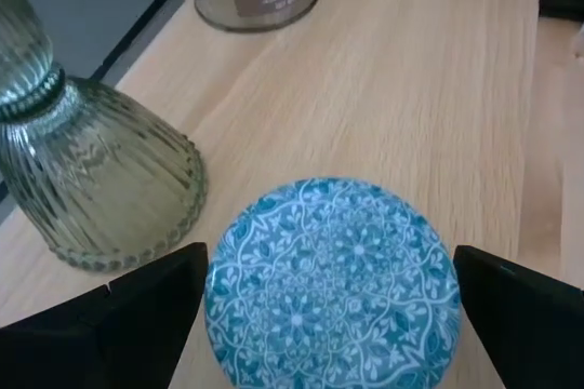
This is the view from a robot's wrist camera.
Looking at this photo, what's the depth of the blue patterned holder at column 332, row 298 in metres? Tell me briefly. Looks like 0.081 meters.
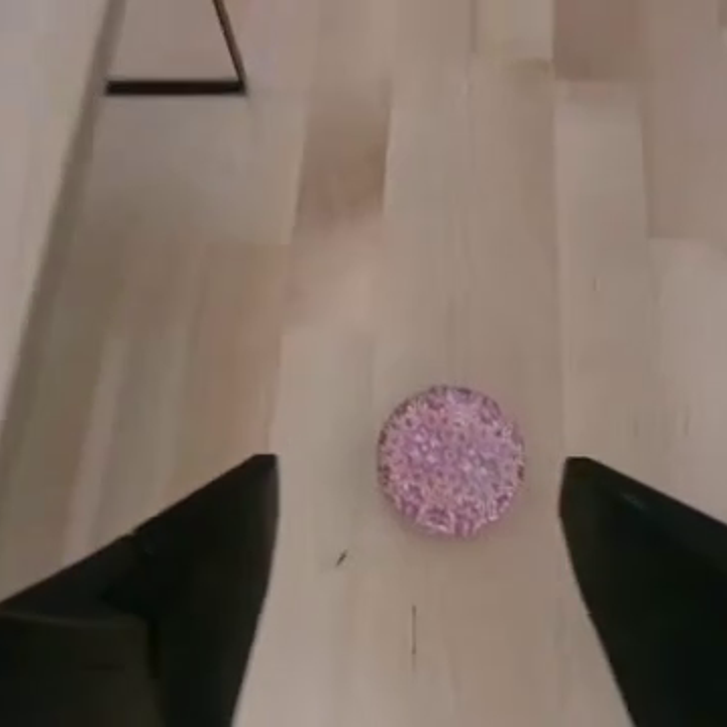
Looking at this photo, what's the depth of the round pink patterned candle holder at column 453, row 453 in metres? Tell me briefly. Looks like 0.309 meters.
